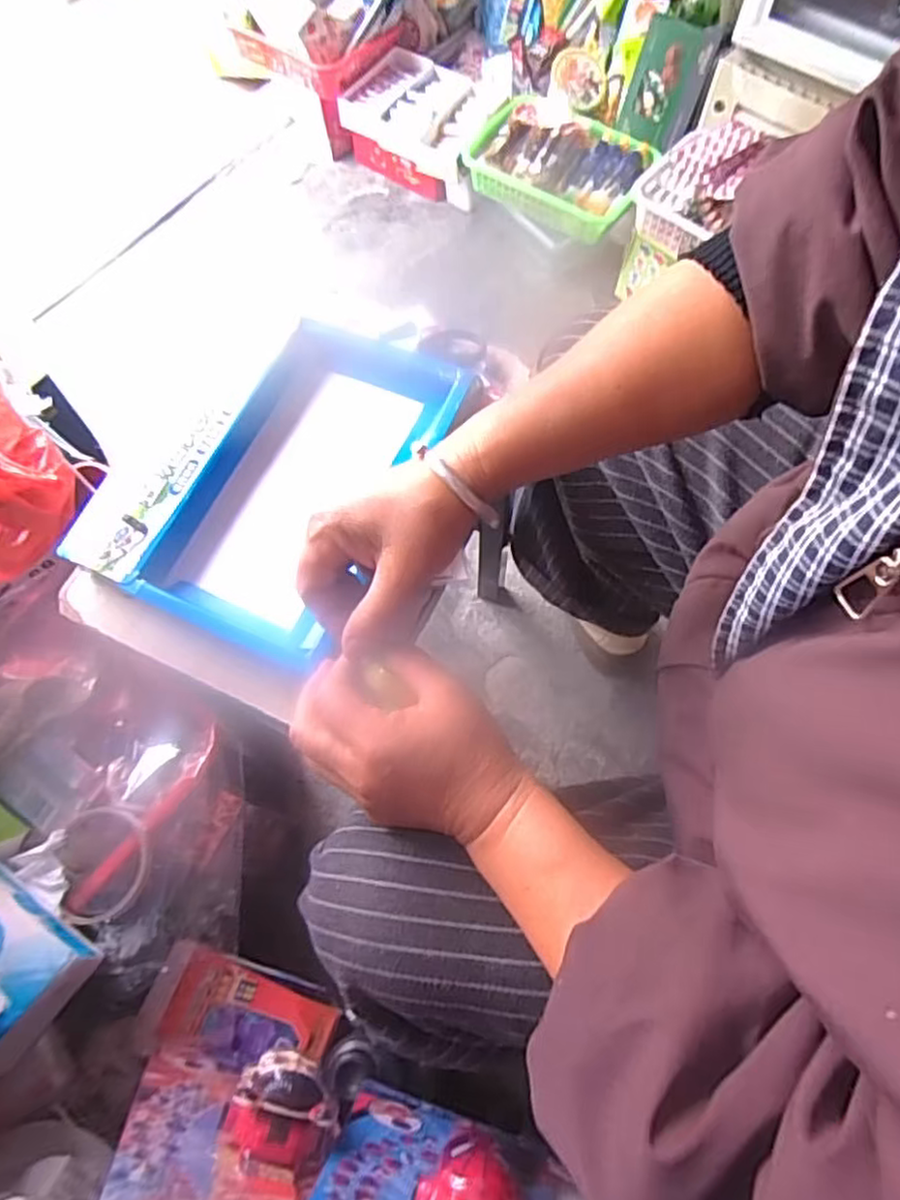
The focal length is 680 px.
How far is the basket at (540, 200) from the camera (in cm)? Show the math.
Edge pixels: (480, 128), (631, 207)
True size ≈ 27.4 cm
Size in pixels = √((631 − 480)² + (207 − 128)²) = 170 px
Distance from the camera = focal length × true size ÷ size in pixels = 680 × 27.4 ÷ 170 = 109.6 cm
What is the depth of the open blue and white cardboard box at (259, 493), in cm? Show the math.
Edge pixels: (348, 330), (157, 660)
True size ≈ 26.3 cm
Size in pixels = √((348 − 157)² + (660 − 330)²) = 381 px
Distance from the camera = focal length × true size ÷ size in pixels = 680 × 26.3 ÷ 381 = 46.9 cm
